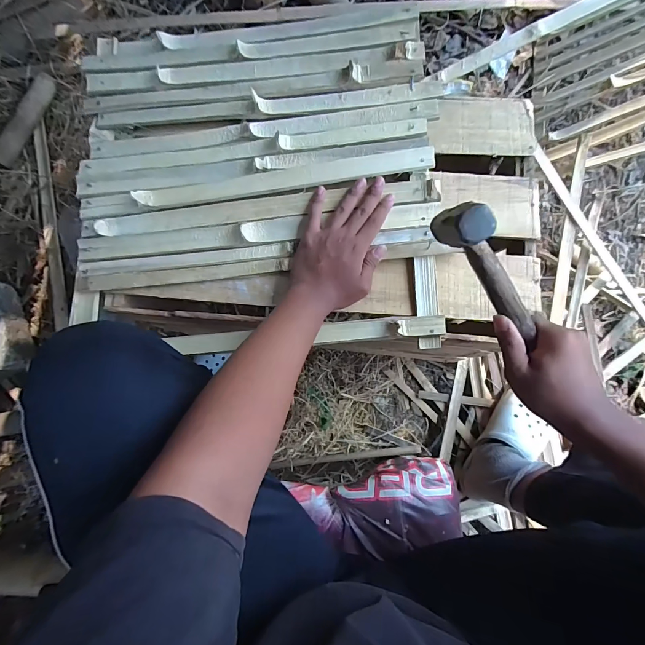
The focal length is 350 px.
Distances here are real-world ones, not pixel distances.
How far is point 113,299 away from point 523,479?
0.690 m

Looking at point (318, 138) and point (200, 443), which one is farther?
point (318, 138)

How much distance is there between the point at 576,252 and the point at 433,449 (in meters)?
0.525

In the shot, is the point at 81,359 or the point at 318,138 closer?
the point at 81,359

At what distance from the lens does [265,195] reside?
476 millimetres

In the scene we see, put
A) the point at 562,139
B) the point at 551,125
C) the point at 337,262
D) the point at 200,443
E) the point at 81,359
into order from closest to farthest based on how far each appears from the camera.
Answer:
the point at 200,443, the point at 81,359, the point at 337,262, the point at 562,139, the point at 551,125

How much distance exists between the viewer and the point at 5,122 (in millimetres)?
805

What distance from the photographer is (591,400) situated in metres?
0.311

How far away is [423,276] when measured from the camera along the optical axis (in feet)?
1.500

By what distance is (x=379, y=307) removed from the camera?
1.516ft

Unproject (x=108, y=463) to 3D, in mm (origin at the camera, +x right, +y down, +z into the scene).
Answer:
(-200, 132, 327)

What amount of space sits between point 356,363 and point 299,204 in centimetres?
41.8

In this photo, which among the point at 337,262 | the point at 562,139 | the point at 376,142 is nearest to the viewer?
the point at 337,262

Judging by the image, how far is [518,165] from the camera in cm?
49.5

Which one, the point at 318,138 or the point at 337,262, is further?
the point at 318,138

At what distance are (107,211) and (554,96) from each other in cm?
98.4

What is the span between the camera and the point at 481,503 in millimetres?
701

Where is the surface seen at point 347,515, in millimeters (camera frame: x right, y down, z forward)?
(37, 287, 514)

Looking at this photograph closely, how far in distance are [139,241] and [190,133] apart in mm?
174

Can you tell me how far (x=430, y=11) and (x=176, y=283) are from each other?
92.0 centimetres

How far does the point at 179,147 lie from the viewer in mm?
500

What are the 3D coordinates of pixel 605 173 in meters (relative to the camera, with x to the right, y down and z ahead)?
(0.679, -0.359, 0.817)

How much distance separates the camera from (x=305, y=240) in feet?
1.464
